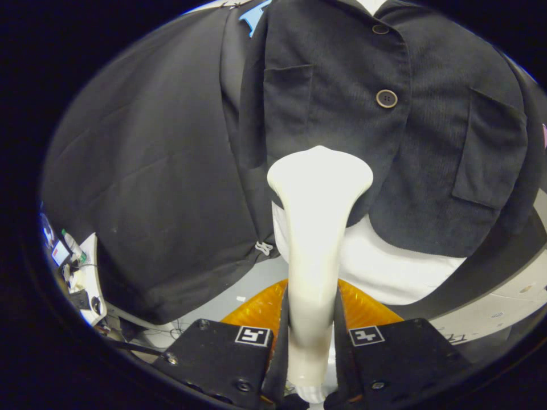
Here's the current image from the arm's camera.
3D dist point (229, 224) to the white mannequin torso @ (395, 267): 1.00 meters
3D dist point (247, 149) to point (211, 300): 1.19 meters
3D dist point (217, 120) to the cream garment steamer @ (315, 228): 0.83 meters
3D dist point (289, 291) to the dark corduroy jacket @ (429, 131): 0.21 meters
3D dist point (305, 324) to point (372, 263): 0.18 meters
